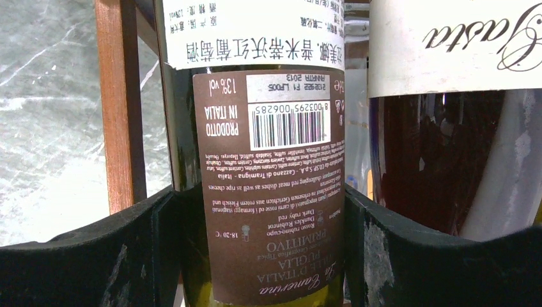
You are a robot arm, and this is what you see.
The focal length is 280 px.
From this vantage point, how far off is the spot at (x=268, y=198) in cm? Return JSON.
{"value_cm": 9}
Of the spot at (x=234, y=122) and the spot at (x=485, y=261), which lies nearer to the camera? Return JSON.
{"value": "spot at (x=485, y=261)"}
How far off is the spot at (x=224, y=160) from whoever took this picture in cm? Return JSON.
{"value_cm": 9}
